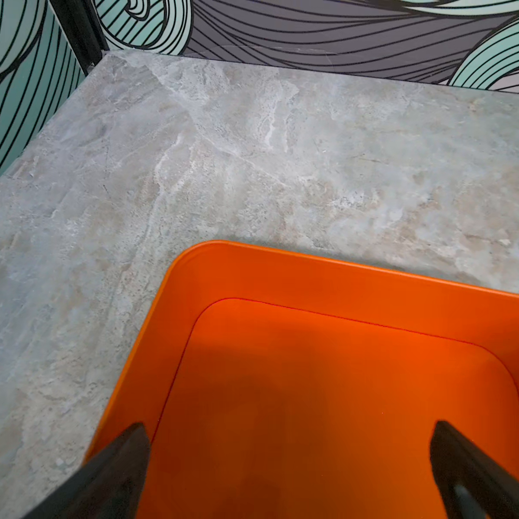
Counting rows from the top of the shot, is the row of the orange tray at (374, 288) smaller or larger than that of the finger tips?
smaller
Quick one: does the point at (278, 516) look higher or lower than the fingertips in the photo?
lower
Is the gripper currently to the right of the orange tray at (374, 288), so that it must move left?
no
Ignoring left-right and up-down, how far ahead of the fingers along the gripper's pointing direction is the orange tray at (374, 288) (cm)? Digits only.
5.8
